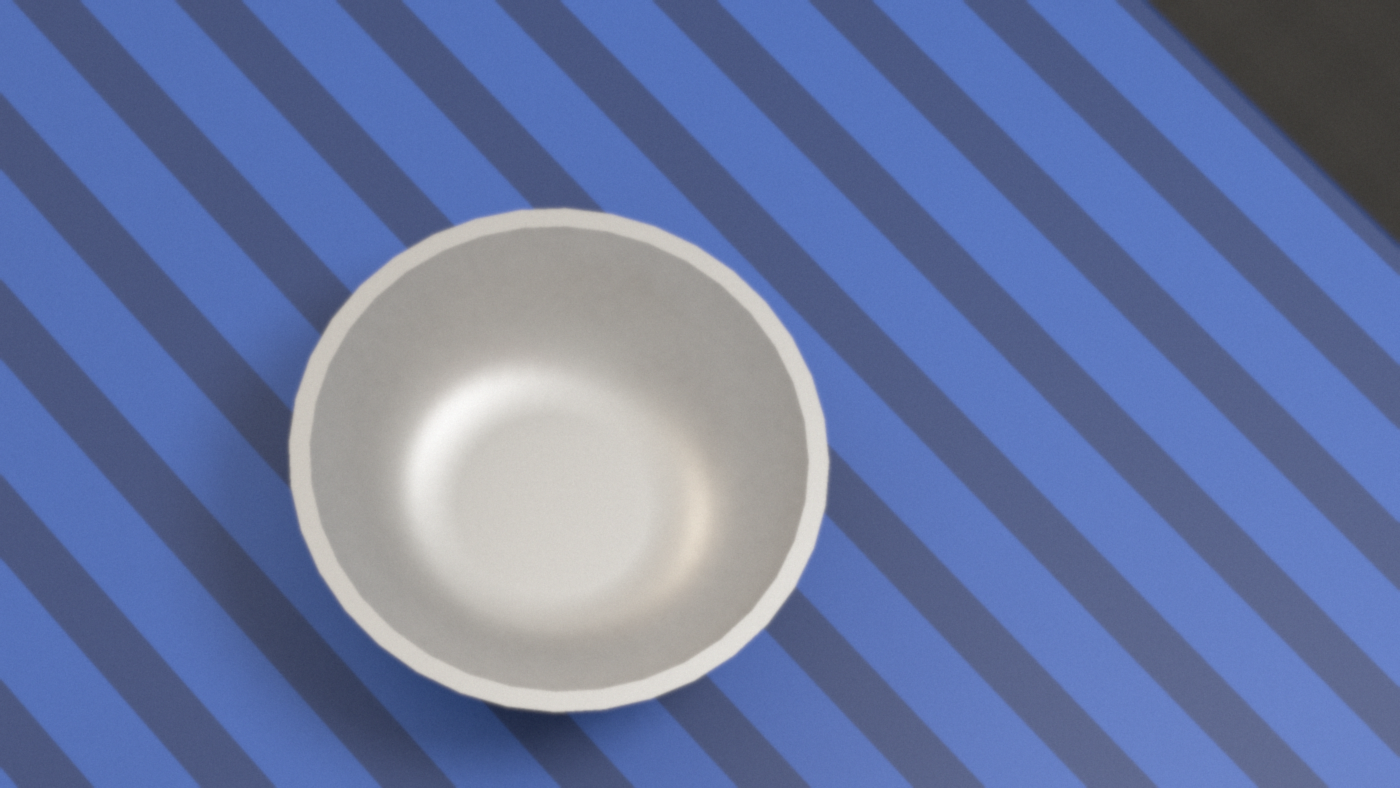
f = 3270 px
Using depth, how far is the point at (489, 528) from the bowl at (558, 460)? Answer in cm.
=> 1.6 centimeters
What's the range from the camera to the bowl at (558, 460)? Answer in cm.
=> 51.1 centimeters
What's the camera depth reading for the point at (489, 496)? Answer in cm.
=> 50.8 centimeters
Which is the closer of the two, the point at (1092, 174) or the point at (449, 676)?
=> the point at (449, 676)
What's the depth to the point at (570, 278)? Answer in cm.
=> 51.0 centimeters
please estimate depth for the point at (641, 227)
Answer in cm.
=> 50.3 centimeters
